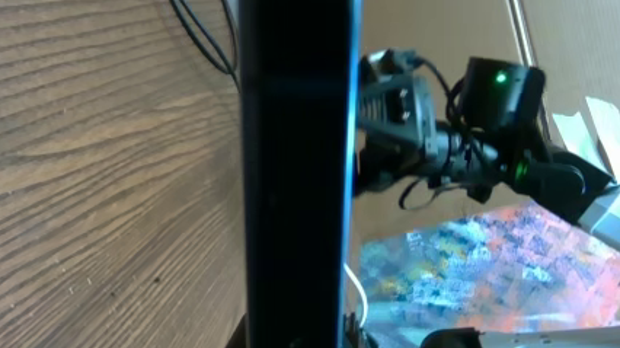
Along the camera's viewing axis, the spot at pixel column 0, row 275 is 17.8 centimeters out.
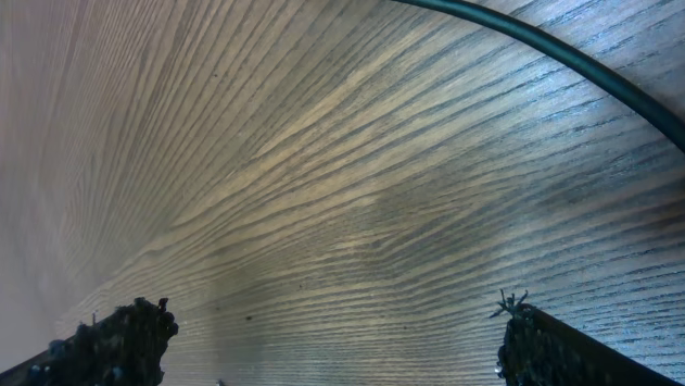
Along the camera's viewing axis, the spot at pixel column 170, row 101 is 25.4 centimeters out.
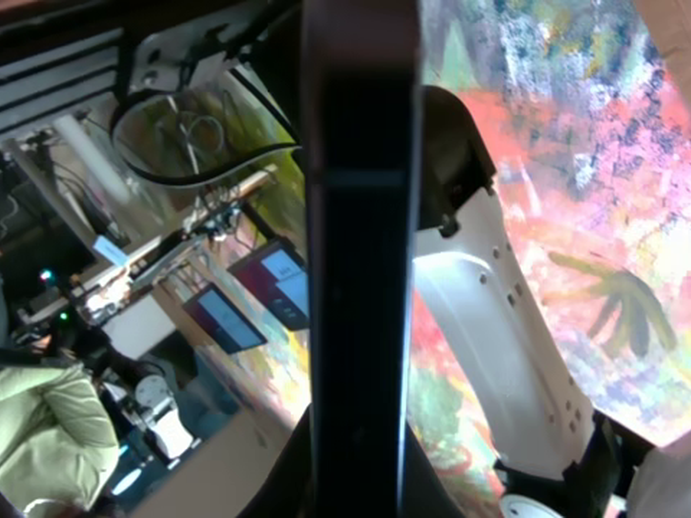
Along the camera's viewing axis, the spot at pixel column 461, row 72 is 87.3 centimeters out.
